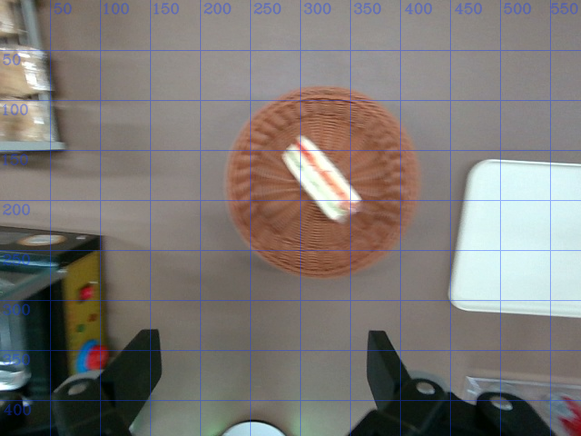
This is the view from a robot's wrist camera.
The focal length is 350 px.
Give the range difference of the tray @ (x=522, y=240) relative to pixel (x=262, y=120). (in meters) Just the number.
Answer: 0.079
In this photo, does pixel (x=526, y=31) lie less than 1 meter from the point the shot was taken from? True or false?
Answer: true
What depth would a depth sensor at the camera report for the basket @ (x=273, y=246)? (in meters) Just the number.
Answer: 0.589
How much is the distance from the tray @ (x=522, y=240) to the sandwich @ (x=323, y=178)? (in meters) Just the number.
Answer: 0.380
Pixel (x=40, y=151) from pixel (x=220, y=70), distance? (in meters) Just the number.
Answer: 0.341
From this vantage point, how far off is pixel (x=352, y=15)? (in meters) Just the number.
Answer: 0.537
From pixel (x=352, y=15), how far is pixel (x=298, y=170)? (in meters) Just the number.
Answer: 0.255
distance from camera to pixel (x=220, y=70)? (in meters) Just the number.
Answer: 0.561
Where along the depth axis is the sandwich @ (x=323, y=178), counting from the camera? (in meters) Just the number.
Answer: 0.499
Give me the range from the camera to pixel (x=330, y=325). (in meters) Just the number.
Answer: 0.654
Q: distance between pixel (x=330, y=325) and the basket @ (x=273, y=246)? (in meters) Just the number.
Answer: 0.194
